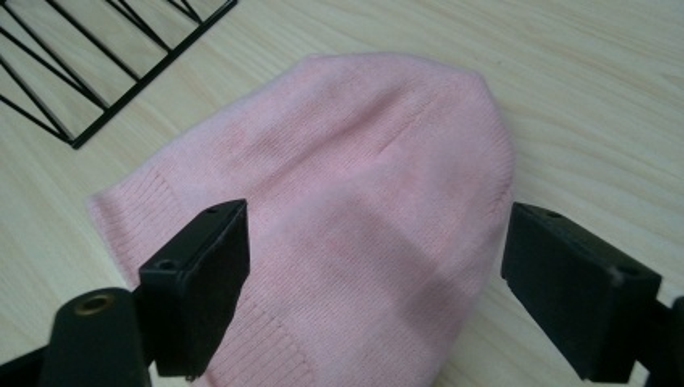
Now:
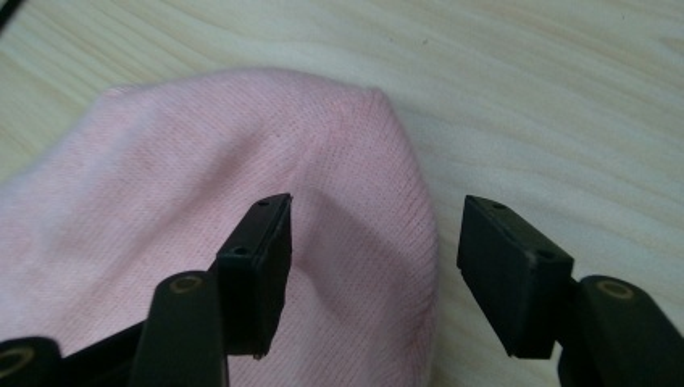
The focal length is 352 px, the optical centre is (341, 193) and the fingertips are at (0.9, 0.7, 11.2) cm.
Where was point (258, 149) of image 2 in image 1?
[399, 98]
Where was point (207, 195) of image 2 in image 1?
[361, 124]
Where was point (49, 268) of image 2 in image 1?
[245, 159]
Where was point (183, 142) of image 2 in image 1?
[356, 86]
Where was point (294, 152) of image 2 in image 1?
[423, 102]
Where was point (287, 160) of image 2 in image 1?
[417, 106]
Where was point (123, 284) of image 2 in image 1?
[287, 179]
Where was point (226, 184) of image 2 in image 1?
[374, 118]
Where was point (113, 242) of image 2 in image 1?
[295, 145]
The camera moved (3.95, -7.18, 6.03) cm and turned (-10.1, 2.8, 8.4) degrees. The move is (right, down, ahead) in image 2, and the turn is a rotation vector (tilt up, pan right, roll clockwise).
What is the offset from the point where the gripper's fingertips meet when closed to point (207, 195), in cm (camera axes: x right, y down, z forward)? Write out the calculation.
Match in image 1: (361, 124)
Lens distortion: small
With the camera's turn undone = (361, 124) rotated by (10.1, -2.8, -8.4) degrees = (329, 56)
Shift in y = 56 − 195 = -139 px
Pixels from centre = 56 − 193 = -137 px
Depth = (focal length × move down − pixels from centre × move ahead) ÷ shift = (352 × (-7.18) − (-137) × 6.03) ÷ (-139) = (-2527.36 − (-826.11)) ÷ (-139) = -1701.25 ÷ (-139) = 12.2 cm
Right of the camera = (x − centre x) × depth ÷ focal length = (207 − 341) × 12.2 ÷ 352 = -4.6 cm
Down from the camera = (y − centre y) × depth ÷ focal length = (195 − 193) × 12.2 ÷ 352 = 0.1 cm
Offset = (right, down, depth) − fingertips = (-4.6, 0.1, 12.2) − (0.9, 0.7, 11.2) = (-5.5, -0.6, 1.0) cm
Between the fingers? no
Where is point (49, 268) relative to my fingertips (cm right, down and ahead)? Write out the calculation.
Match in image 1: (245, 159)
Lens distortion: small
With the camera's turn undone = (245, 159) rotated by (10.1, -2.8, -8.4) degrees = (214, 110)
Shift in x = 214 − 49 = 165 px
Pixels from centre = 214 − 341 = -127 px
Depth = (focal length × move right − pixels from centre × move ahead) ÷ shift = (352 × 3.95 − (-127) × 6.03) ÷ 165 = (1390.4 − (-765.81)) ÷ 165 = 2156.21 ÷ 165 = 13.1 cm
Right of the camera = (x − centre x) × depth ÷ focal length = (49 − 341) × 13.1 ÷ 352 = -10.9 cm
Down from the camera = (y − centre y) × depth ÷ focal length = (268 − 193) × 13.1 ÷ 352 = 2.8 cm
Offset = (right, down, depth) − fingertips = (-10.9, 2.8, 13.1) − (0.9, 0.7, 11.2) = (-11.8, 2.1, 1.9) cm
Between the fingers? no
